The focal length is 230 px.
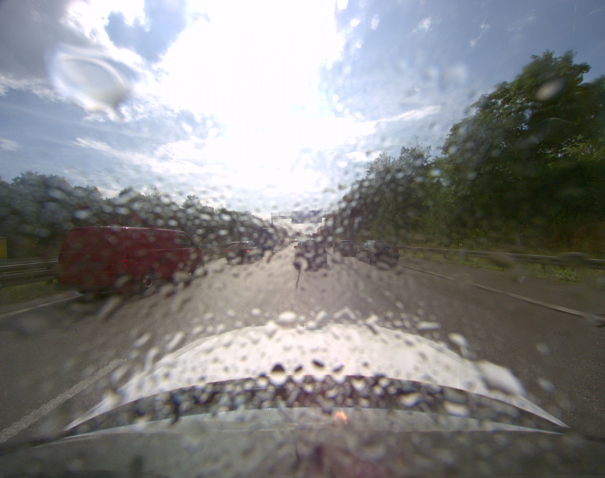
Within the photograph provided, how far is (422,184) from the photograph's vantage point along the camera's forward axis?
95.1 ft

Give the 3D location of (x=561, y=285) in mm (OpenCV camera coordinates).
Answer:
(7799, 1448, 6941)

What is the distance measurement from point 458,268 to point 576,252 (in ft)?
18.2

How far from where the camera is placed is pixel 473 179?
17.2 metres

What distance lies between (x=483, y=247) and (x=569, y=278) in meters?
8.25

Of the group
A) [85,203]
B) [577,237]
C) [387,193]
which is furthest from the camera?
[85,203]

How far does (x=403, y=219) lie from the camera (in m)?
33.1

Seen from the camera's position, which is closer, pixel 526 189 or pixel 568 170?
pixel 568 170

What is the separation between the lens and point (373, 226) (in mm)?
48119

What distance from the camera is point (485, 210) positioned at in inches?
670

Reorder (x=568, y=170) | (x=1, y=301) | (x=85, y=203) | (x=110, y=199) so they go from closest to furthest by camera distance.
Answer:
(x=1, y=301) < (x=568, y=170) < (x=85, y=203) < (x=110, y=199)

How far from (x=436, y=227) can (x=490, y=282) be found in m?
17.2

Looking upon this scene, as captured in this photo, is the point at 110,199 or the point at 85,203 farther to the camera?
the point at 110,199

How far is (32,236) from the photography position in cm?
3894

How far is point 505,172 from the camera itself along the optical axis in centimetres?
1445

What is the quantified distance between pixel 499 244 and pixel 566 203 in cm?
387

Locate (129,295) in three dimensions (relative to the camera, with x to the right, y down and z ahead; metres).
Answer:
(-4.52, 1.45, 5.78)

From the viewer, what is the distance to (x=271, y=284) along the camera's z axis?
750 cm

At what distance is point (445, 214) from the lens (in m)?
19.7

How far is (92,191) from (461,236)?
86497mm

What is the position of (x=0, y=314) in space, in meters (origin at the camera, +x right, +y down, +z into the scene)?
(-7.25, 1.80, 5.36)

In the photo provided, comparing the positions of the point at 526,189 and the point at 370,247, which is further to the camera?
the point at 526,189

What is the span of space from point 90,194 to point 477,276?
286ft
